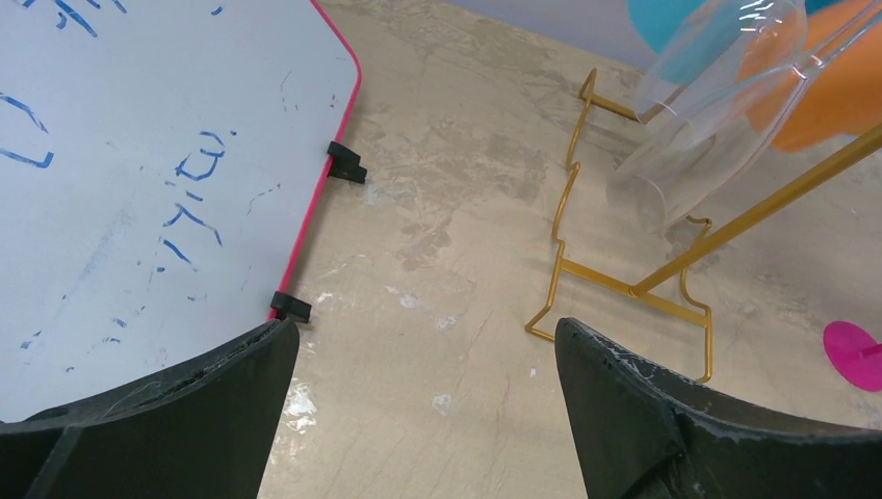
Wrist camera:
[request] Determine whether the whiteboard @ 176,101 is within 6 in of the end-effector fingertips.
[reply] No
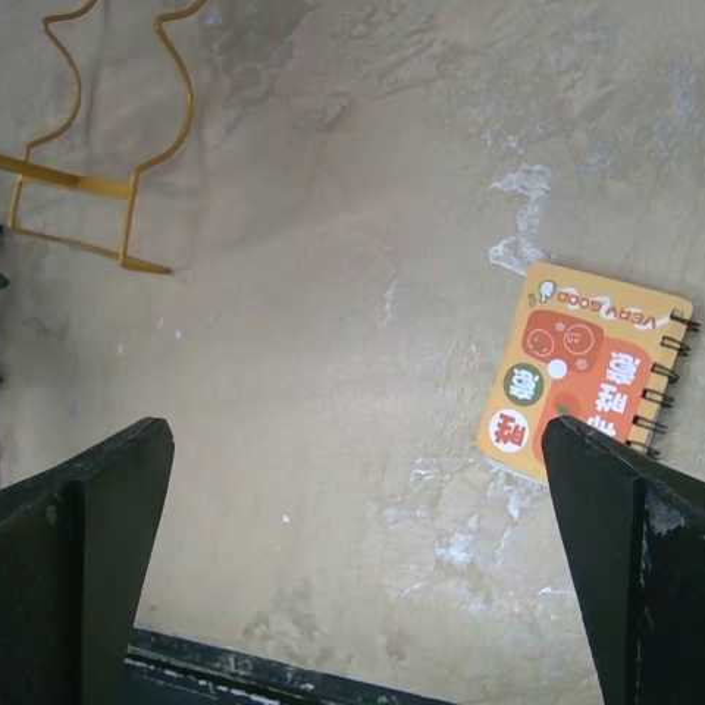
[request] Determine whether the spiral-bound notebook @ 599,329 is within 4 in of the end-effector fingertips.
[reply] No
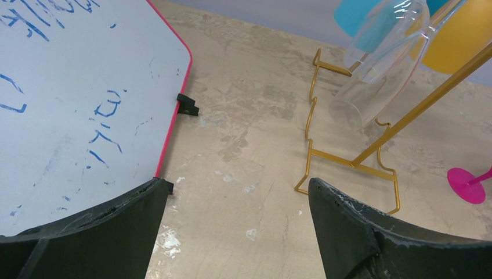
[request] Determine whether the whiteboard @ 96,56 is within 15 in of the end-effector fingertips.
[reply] Yes
